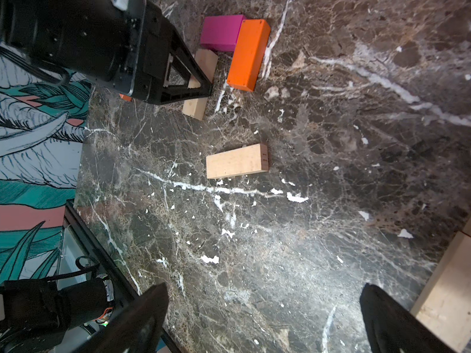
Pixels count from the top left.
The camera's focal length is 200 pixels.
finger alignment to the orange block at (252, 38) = left 1.2 cm, up 11.9 cm
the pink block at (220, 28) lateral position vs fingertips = left 4.8 cm
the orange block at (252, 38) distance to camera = 19.9 cm
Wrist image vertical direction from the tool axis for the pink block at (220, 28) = up
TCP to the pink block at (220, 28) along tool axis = 20.7 cm
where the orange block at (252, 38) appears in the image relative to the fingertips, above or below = above
